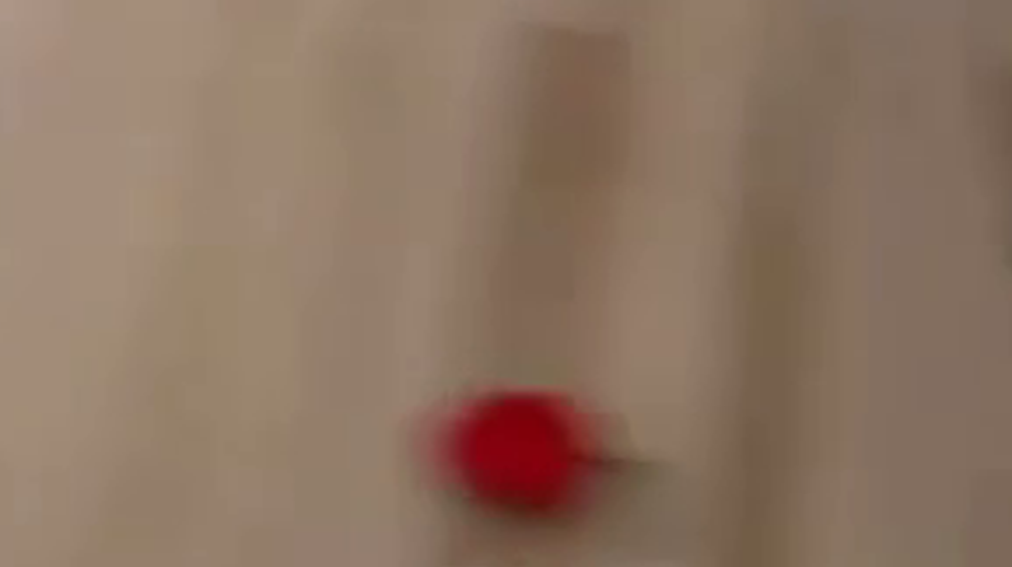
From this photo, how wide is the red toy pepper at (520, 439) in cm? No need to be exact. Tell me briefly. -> Best guess: 4 centimetres.
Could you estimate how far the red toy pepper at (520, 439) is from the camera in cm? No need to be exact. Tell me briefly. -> 26 centimetres, roughly.
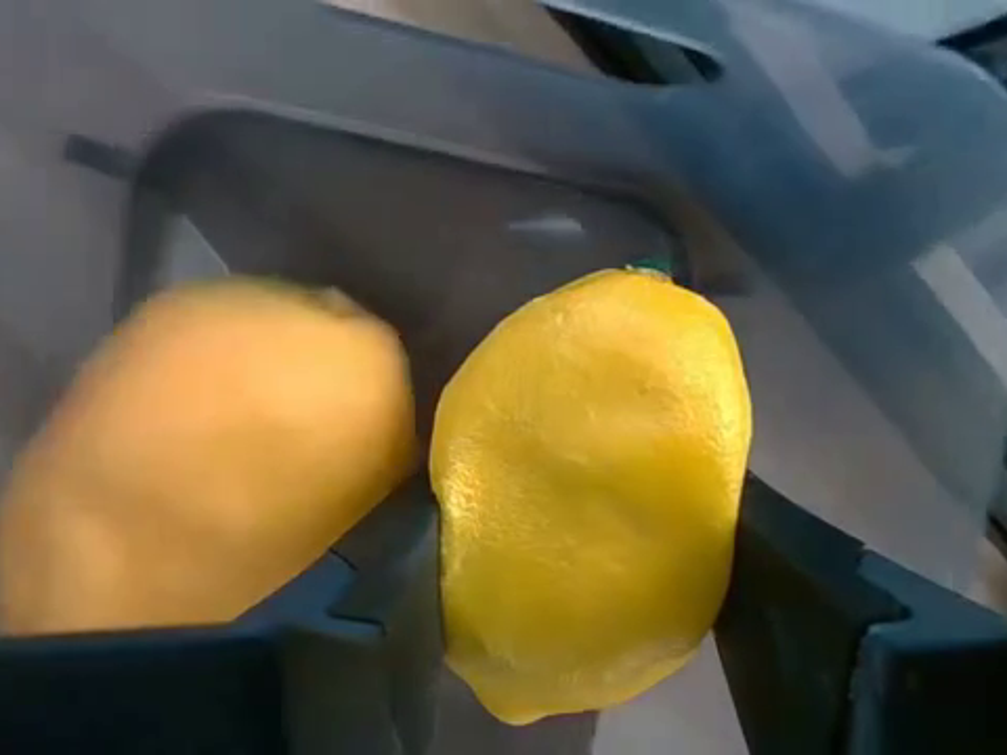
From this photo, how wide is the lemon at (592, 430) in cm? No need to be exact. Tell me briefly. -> Best guess: 4 centimetres.
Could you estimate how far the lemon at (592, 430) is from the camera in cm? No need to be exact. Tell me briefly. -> 8 centimetres, roughly.
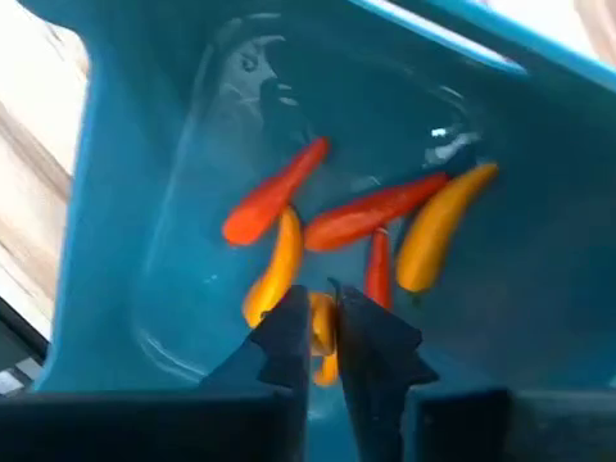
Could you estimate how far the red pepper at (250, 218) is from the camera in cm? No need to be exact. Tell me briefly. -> 16 centimetres, roughly.
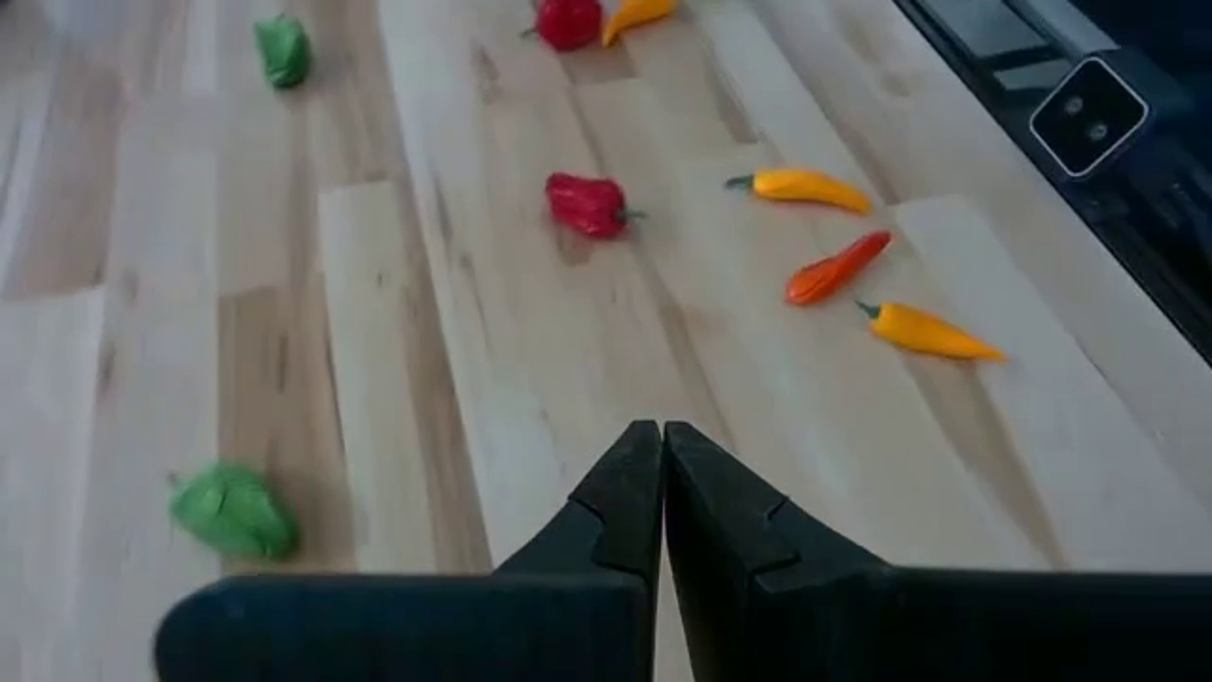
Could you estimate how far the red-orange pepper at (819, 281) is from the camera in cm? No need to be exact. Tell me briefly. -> 27 centimetres, roughly.
